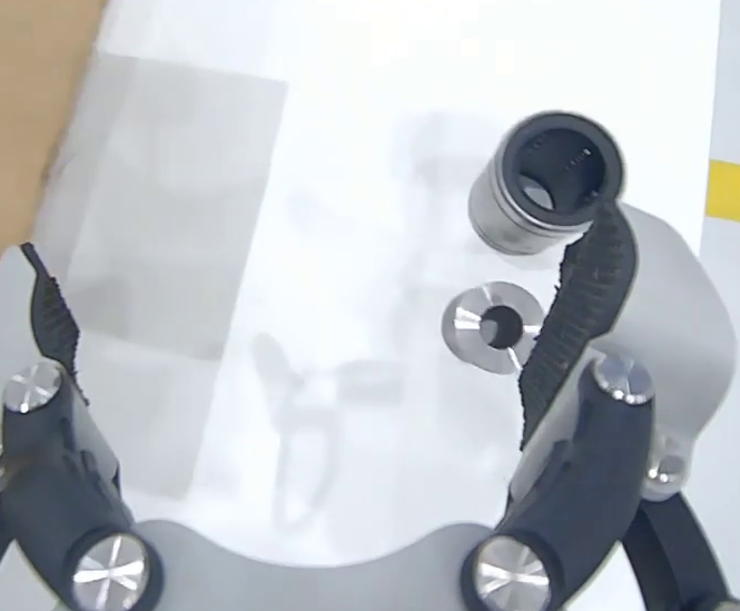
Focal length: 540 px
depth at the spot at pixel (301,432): 28.1 cm
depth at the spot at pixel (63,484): 7.3 cm
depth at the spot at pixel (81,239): 28.8 cm
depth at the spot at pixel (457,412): 27.9 cm
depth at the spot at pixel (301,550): 27.8 cm
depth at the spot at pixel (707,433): 87.7 cm
